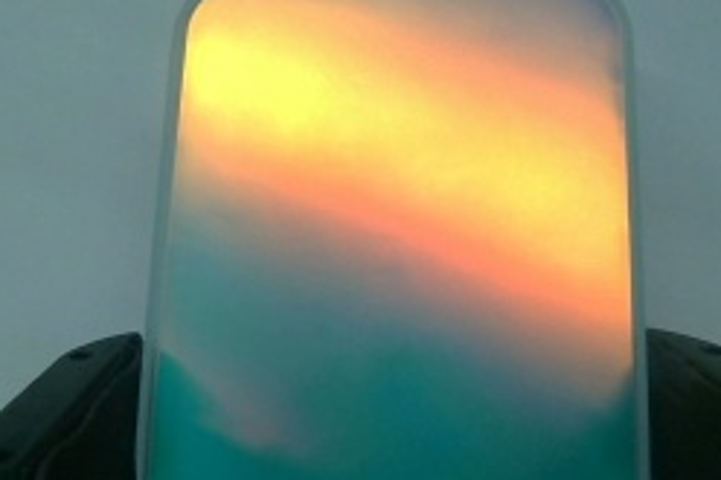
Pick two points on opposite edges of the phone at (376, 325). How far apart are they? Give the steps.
Actual size: about 6.6 cm
Edge pixels: (149, 325), (635, 325)
Apparent size = 635 - 149 = 486 px
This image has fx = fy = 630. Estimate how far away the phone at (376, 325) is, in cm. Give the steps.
Depth = focal length * actual size / apparent size = 630 * 6.6 / 486 = 8.6 cm
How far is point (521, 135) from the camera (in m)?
0.088
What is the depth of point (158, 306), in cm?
8.8
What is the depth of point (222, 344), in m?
0.086
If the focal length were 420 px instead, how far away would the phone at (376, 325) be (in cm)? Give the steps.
Depth = focal length * actual size / apparent size = 420 * 6.6 / 486 = 5.7 cm
